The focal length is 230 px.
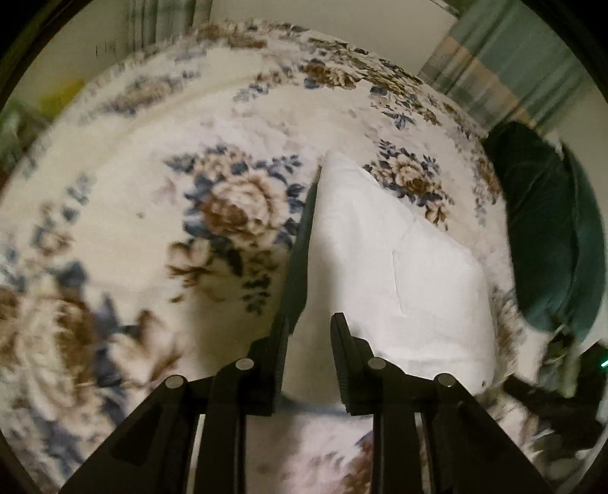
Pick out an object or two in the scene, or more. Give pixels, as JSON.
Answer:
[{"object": "dark green cushion", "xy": [547, 236]}]

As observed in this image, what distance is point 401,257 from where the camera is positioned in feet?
0.884

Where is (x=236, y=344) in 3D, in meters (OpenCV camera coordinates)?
(-0.068, 0.090, 0.219)

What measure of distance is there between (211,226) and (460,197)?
0.501 m

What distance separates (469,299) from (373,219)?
0.202m

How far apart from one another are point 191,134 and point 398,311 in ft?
1.125

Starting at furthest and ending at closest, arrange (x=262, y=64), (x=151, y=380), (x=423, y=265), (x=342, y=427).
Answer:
(x=262, y=64), (x=423, y=265), (x=342, y=427), (x=151, y=380)

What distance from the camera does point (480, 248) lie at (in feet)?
1.338

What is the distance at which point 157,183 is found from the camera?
21.8 centimetres

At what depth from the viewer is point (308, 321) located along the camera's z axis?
8.20 inches

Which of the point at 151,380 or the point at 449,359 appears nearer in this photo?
the point at 151,380

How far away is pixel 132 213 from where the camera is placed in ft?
0.646

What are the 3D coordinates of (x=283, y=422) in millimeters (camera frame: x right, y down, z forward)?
(-22, 180, 207)

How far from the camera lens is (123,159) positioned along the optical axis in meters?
0.216

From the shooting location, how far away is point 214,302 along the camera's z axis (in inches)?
8.88

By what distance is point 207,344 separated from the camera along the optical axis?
21.1cm

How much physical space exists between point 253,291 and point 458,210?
0.436 metres

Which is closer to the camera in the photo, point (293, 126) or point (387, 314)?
point (387, 314)
